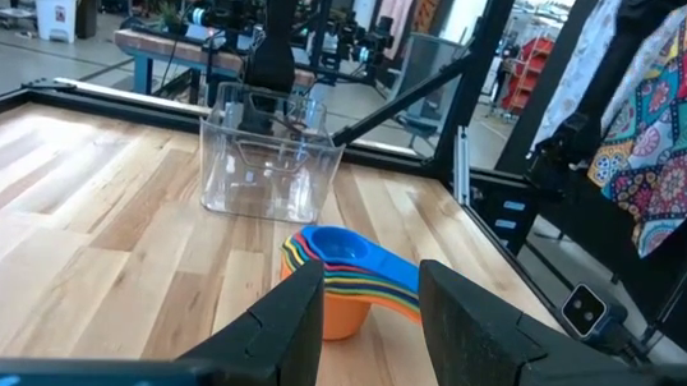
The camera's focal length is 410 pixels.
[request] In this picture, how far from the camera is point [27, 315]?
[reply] ~29.1 cm.
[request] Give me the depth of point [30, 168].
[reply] ~48.1 cm.
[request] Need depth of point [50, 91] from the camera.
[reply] ~69.0 cm.
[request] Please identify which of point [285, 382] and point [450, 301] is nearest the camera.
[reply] Point [285, 382].
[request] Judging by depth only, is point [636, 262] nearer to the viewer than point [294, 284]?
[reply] No.
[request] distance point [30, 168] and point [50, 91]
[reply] ~28.1 cm.
